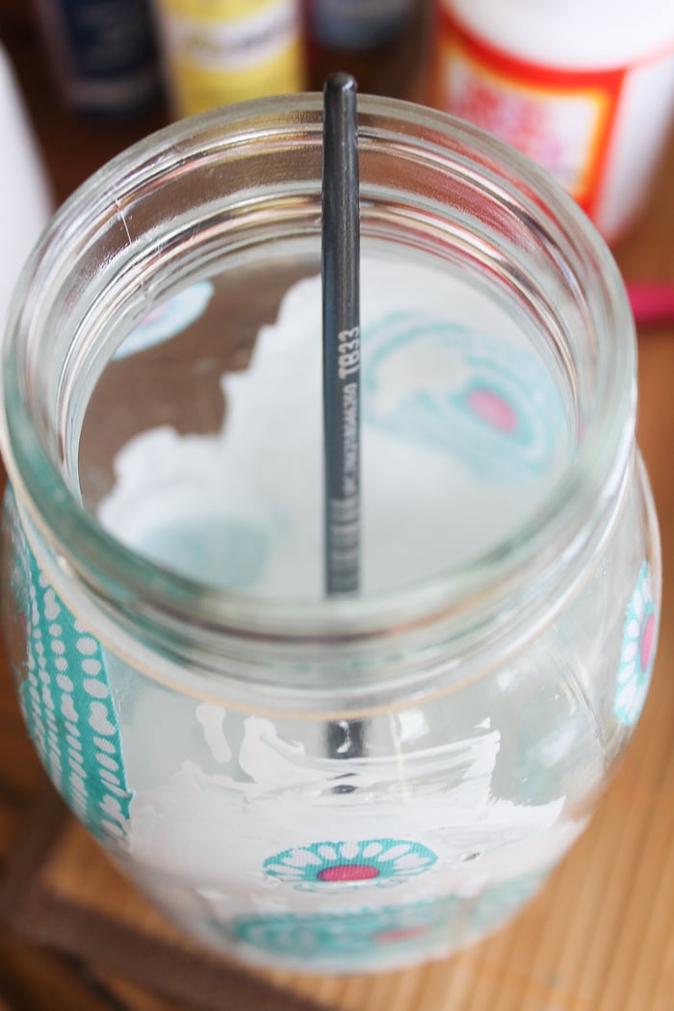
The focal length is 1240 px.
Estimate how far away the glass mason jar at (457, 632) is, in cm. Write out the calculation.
Opposite edges: (320, 93), (320, 969)
True span ~ 18.9 cm
Apparent span = 969 - 93 = 876 px
Depth = focal length * true span / apparent span = 1240 * 18.9 / 876 = 26.8 cm
